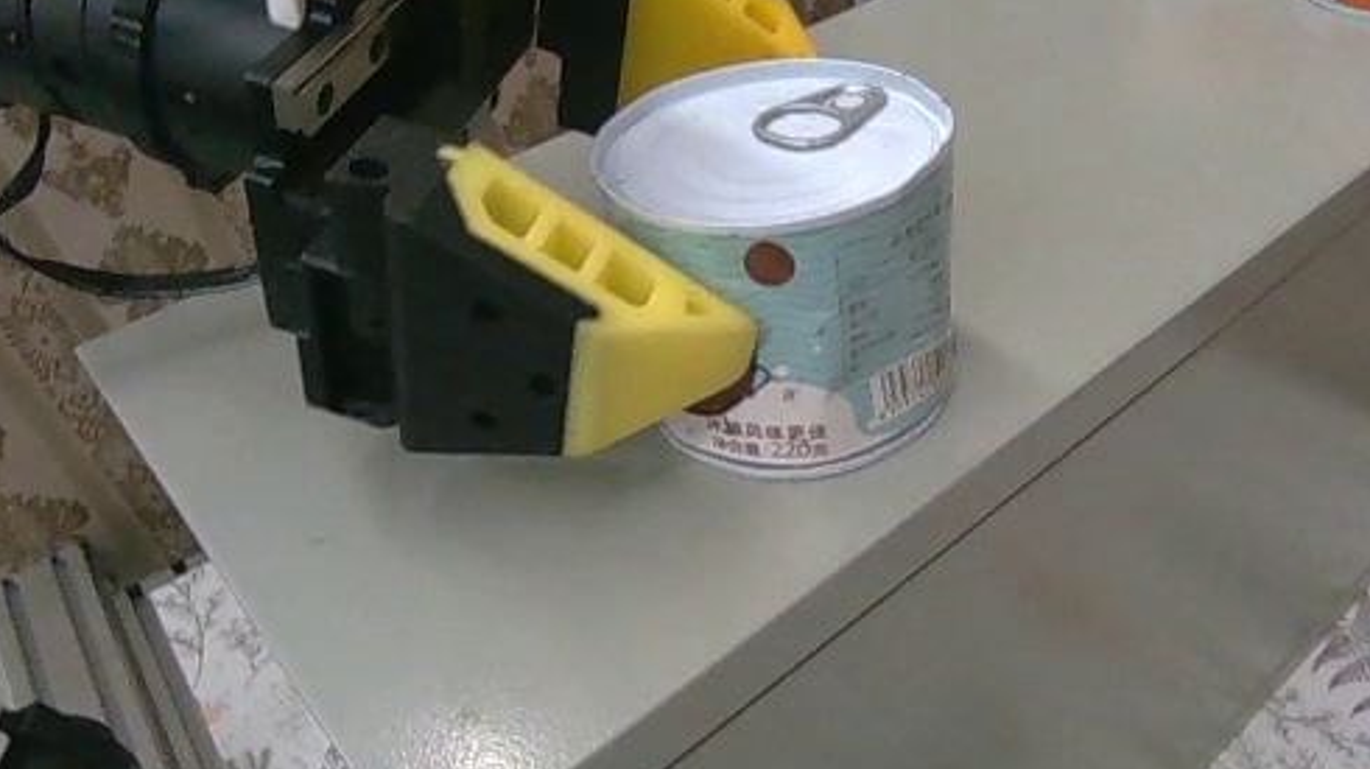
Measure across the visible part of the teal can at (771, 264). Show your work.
True size ≈ 9.5 cm
Edge pixels: (771, 60), (771, 476)
Apparent size = 476 − 60 = 416 px
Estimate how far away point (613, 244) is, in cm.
19.8
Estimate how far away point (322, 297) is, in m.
0.204
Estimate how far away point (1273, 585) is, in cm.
47.7
